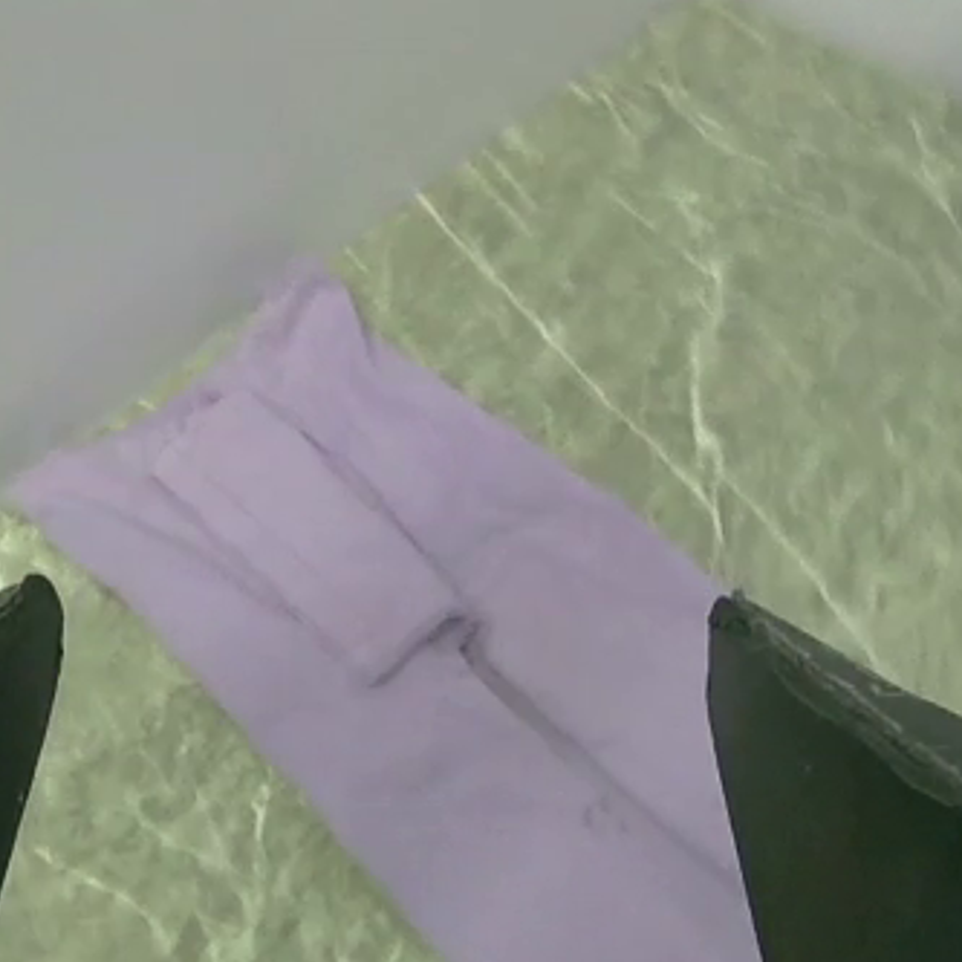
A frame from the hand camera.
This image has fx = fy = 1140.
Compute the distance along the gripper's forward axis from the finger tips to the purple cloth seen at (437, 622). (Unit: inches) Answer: 9.2 inches.
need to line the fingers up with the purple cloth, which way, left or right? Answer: Right.
